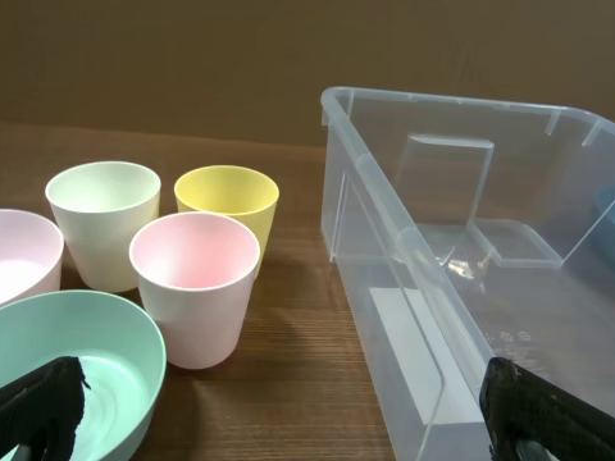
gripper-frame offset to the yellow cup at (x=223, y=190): left 5.1 cm, down 4.8 cm, forward 25.0 cm
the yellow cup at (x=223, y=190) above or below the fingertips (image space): above
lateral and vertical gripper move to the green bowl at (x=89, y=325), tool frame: left 12.4 cm, down 9.7 cm
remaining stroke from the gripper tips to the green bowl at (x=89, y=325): 13.8 cm
